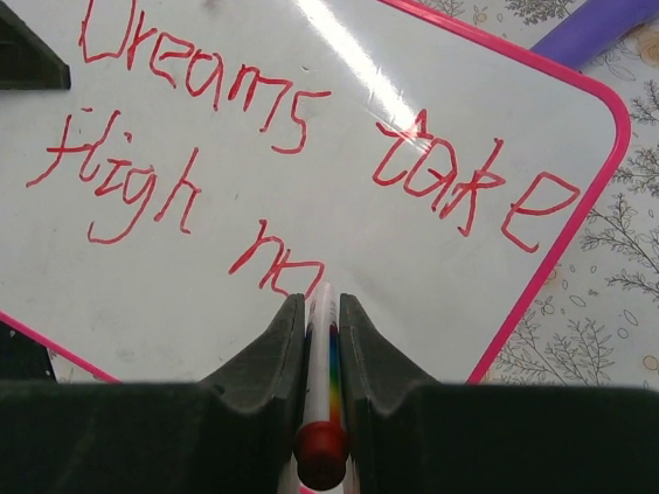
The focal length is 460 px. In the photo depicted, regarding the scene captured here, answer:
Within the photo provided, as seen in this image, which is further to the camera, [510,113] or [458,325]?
[458,325]

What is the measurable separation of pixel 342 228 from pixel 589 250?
7.03 inches

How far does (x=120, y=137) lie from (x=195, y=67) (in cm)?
6.1

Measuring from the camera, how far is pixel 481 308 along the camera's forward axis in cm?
22.9

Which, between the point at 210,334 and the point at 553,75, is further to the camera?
the point at 210,334

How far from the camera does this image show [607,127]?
0.659ft

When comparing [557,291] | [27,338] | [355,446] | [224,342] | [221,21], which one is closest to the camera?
[355,446]

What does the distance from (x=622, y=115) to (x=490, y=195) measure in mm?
64

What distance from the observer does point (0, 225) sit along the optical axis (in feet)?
0.95

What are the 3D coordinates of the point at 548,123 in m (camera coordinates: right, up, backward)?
(0.099, 0.056, -0.207)

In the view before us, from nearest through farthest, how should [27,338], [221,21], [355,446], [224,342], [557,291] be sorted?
1. [355,446]
2. [221,21]
3. [224,342]
4. [557,291]
5. [27,338]

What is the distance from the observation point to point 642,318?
28.7 cm

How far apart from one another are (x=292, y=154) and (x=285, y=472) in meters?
0.18

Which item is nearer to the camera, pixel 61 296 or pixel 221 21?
pixel 221 21

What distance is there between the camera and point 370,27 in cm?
21.5

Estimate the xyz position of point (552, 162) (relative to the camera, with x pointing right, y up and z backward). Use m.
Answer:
(0.102, 0.039, -0.209)

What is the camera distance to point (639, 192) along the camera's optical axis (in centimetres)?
30.7

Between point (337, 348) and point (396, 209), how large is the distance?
126mm

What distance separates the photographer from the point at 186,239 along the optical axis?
0.26m

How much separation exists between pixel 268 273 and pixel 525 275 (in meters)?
0.13

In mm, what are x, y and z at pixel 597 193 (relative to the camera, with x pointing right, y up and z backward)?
(121, 24, -206)

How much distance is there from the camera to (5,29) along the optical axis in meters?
0.25

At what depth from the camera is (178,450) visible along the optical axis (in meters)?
0.03
